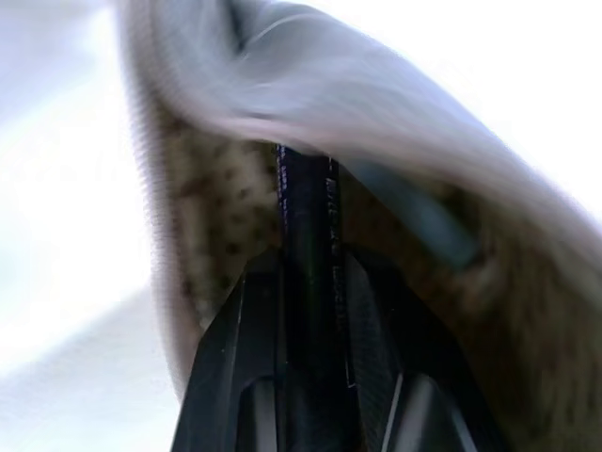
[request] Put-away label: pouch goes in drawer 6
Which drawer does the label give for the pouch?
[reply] The label says the pouch goes in drawer 6.
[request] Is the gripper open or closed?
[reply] The gripper is closed around a dark, slender object.
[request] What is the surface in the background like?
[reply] It is a bright white surface.
[request] The surface at 303,409 is how far from the surface at 257,205? Use m. Roughly is fine.
[reply] 0.06 meters
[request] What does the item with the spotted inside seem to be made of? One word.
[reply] Fabric
